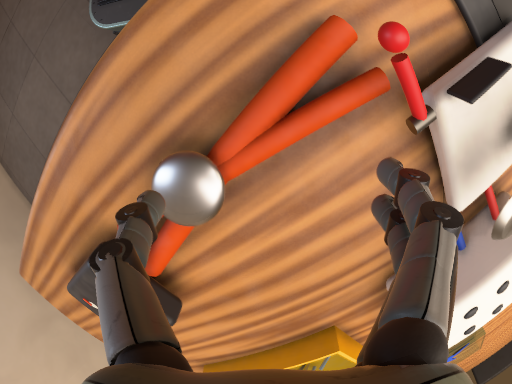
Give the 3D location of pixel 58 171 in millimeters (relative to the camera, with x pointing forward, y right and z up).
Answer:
(272, -299, 31)

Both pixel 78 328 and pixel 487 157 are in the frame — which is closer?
pixel 487 157

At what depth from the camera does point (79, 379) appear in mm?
833

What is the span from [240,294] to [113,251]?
1.060 ft

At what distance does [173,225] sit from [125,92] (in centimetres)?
16.4

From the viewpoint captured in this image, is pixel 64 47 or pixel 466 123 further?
pixel 64 47

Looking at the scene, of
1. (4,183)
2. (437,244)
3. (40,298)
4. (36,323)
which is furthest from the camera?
(4,183)

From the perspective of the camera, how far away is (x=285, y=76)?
0.186 meters

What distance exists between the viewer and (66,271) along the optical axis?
0.385 metres

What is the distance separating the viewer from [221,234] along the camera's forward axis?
0.306m

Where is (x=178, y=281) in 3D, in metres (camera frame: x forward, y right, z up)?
(0.358, -0.127, -0.147)

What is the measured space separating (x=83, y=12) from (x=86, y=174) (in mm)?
1086

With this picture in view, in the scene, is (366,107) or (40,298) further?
(40,298)

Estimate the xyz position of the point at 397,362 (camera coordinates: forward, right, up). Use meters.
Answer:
(0.029, 0.025, -0.030)

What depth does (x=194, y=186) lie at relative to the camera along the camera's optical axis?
0.219 m

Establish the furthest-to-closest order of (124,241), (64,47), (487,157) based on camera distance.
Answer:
(64,47)
(487,157)
(124,241)

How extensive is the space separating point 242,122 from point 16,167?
1.906 meters

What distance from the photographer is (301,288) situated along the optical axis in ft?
1.156

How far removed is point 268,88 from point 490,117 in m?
0.250

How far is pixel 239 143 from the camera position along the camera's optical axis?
0.214 meters

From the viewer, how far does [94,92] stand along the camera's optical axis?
221 mm

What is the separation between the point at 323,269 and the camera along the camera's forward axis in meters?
0.331

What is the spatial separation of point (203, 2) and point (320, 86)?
14.7 cm
